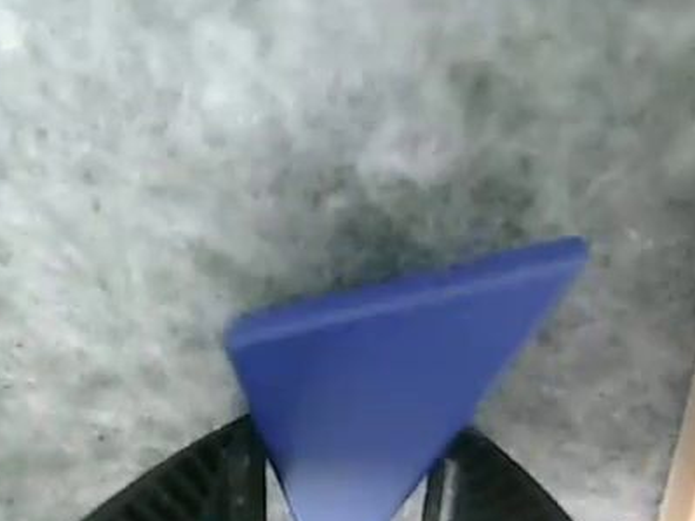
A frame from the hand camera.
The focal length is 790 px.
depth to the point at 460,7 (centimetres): 10.6
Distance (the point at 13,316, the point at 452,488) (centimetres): 7.4
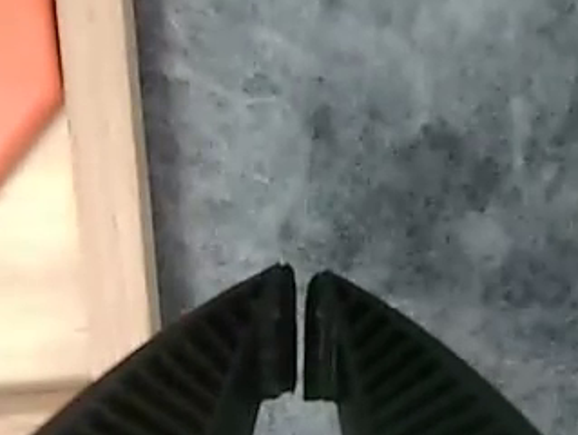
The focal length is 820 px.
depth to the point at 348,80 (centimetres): 14.2
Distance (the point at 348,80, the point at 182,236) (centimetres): 4.1
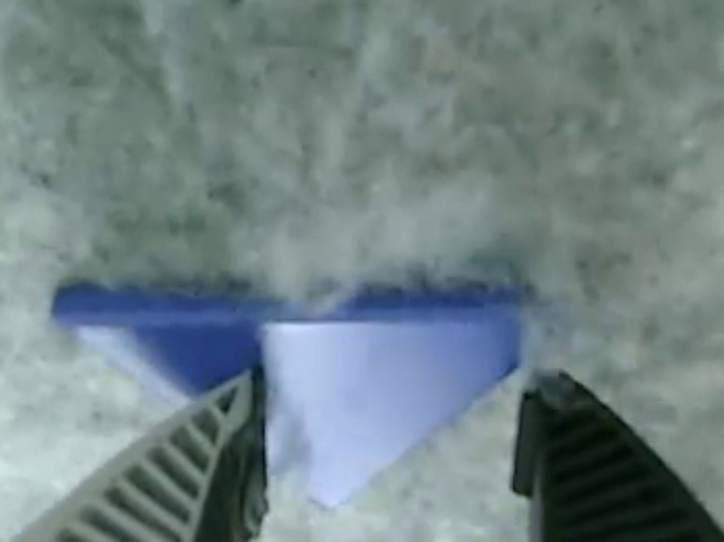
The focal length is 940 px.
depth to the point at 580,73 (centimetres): 10.9
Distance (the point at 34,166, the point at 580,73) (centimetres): 6.4
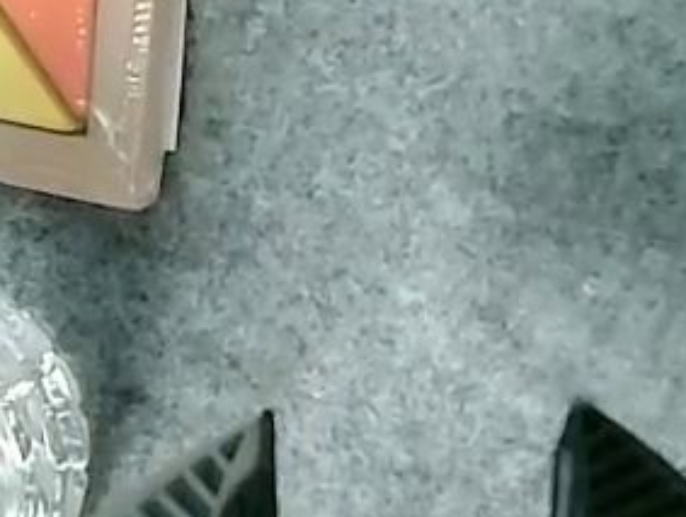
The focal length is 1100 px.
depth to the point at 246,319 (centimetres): 17.4
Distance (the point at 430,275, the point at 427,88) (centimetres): 2.8
